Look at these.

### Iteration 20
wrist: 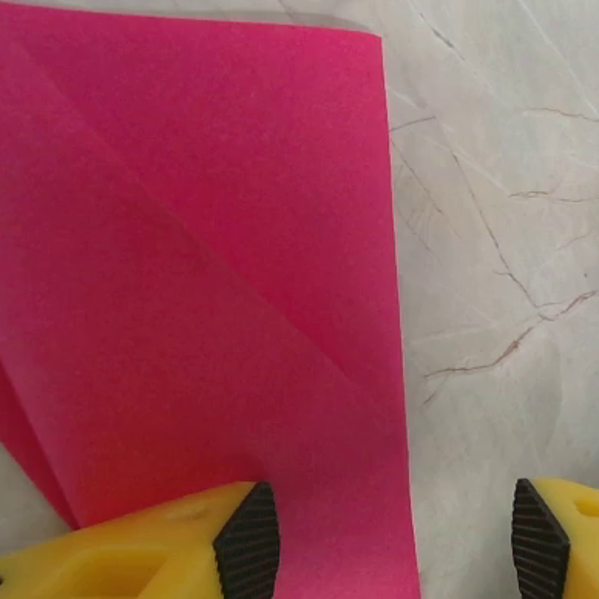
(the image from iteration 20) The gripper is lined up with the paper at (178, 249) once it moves 1.1 inches to the left and 1.6 inches up.

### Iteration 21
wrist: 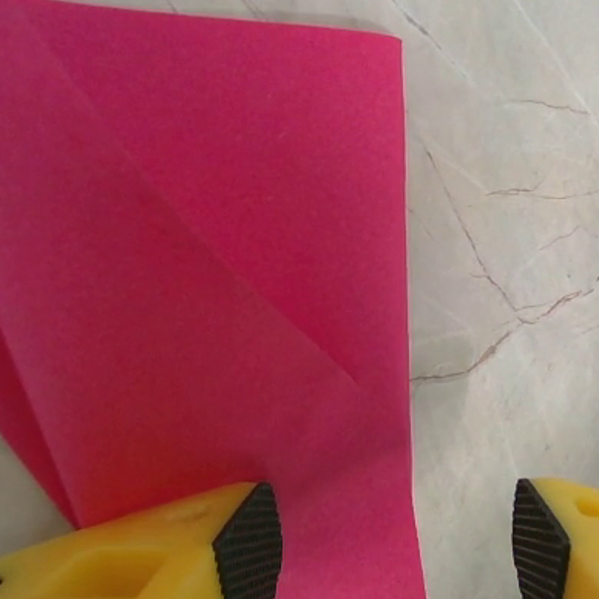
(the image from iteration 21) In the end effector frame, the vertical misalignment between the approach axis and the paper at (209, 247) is 1.6 inches up.
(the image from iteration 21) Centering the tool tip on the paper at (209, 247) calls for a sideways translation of 1.0 inches to the left.
